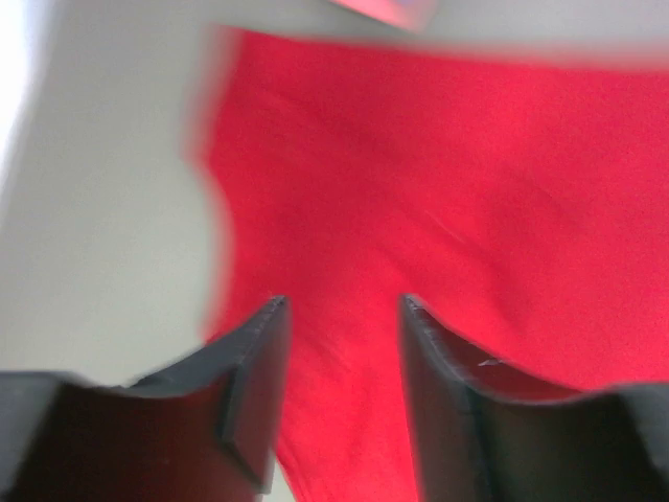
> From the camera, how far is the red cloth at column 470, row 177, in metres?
0.295 metres
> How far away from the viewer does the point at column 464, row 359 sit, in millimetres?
87 millimetres
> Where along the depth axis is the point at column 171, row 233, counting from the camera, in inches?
12.1 inches
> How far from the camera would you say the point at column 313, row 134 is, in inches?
11.3 inches
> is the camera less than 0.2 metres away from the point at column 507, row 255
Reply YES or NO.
NO
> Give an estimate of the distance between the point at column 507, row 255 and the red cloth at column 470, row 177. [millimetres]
64 millimetres
